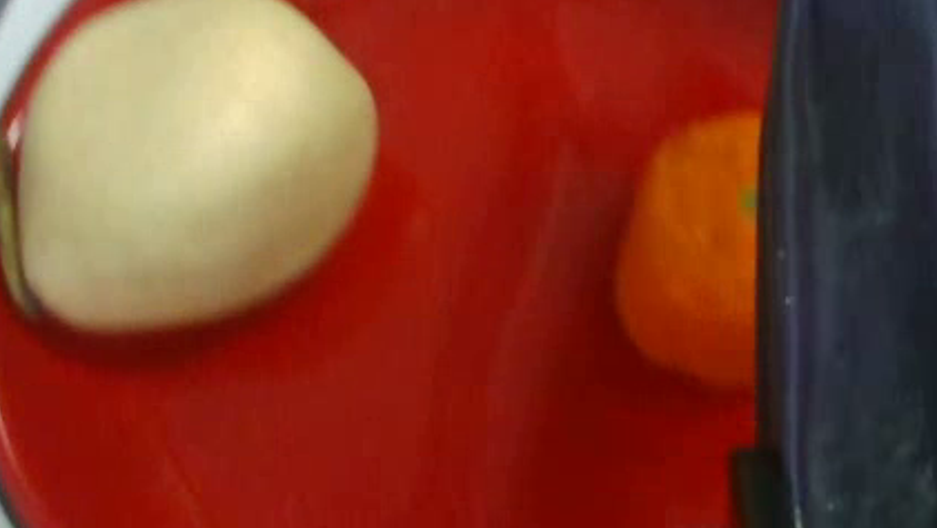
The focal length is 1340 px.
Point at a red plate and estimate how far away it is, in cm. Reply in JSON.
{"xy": [297, 495], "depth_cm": 32.8}
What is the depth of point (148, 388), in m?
0.336
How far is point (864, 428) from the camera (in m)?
0.171
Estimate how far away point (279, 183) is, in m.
0.301
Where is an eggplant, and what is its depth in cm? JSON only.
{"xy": [880, 422], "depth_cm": 17.1}
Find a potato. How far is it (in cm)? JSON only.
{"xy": [203, 132], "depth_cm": 29.2}
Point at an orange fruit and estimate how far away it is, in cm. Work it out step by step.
Pixel: (688, 250)
Endpoints: (683, 369), (689, 124)
Size in the image = sqrt((689 - 683)**2 + (369 - 124)**2) = 245 px
True size ~ 5.6 cm
Depth = focal length * true size / size in the image = 1340 * 5.6 / 245 = 30.6 cm
